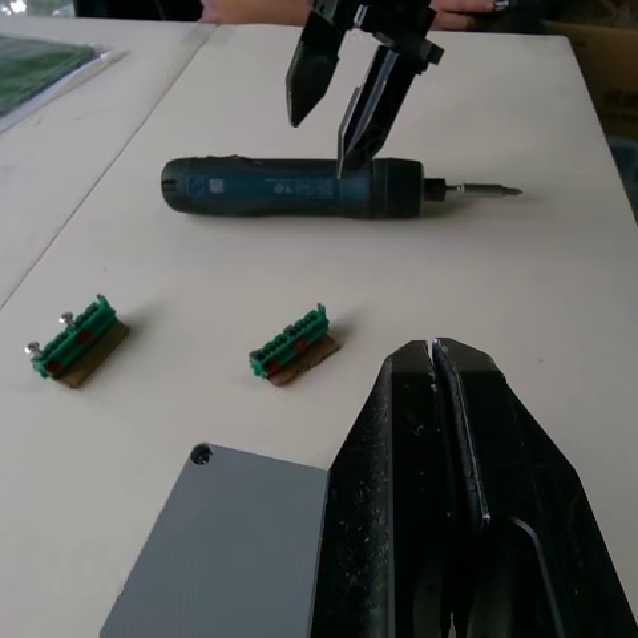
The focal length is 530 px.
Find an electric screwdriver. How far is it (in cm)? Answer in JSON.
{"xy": [226, 186], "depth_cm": 33.3}
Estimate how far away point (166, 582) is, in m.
0.153
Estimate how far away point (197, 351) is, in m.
0.282
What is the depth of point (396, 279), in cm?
31.6
